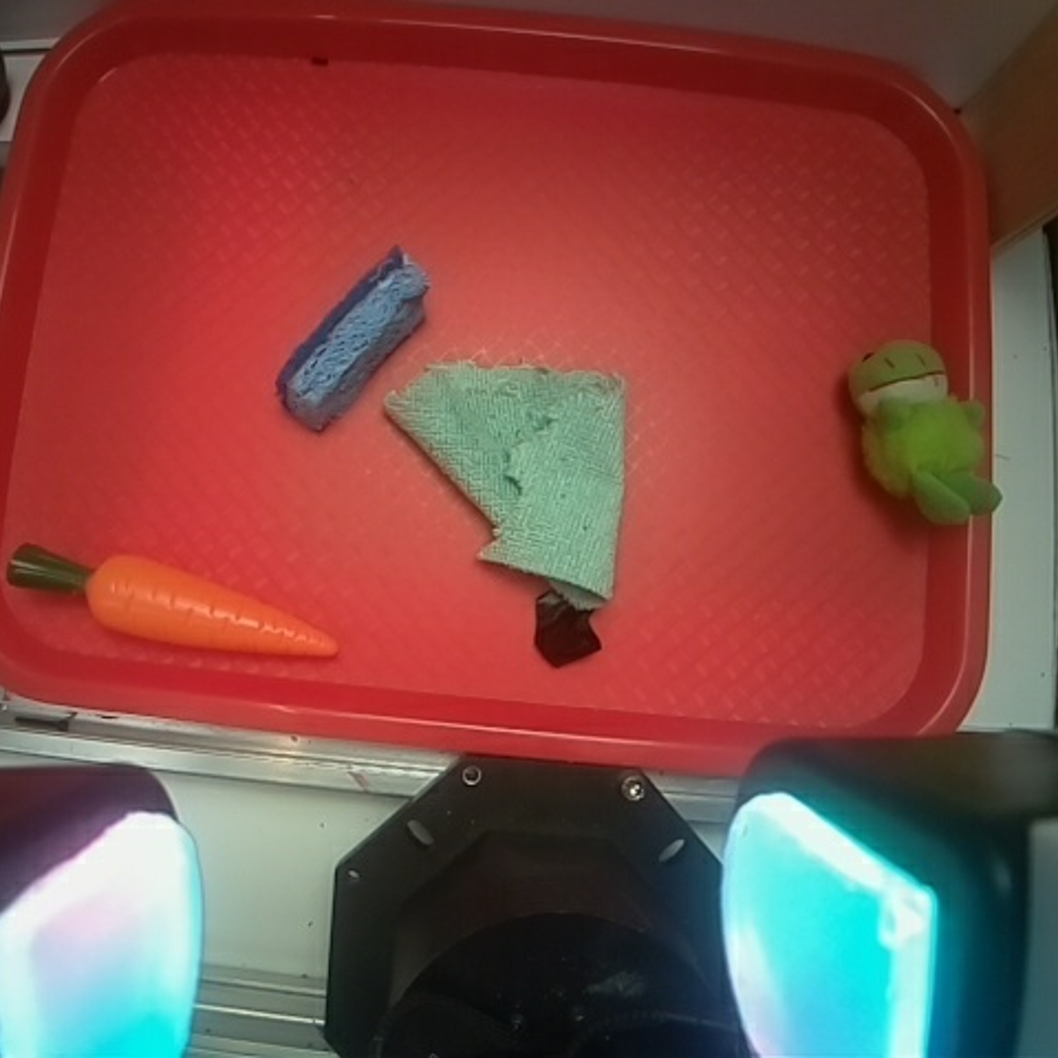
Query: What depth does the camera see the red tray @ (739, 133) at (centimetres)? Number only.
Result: 30.1
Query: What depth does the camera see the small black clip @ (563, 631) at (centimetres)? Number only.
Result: 27.6
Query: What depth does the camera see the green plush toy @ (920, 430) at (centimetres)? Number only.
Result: 25.9
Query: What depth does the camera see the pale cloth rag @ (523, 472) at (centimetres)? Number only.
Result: 27.3
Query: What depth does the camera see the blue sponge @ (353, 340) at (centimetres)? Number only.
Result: 26.8
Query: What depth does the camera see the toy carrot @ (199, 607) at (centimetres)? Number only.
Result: 26.6
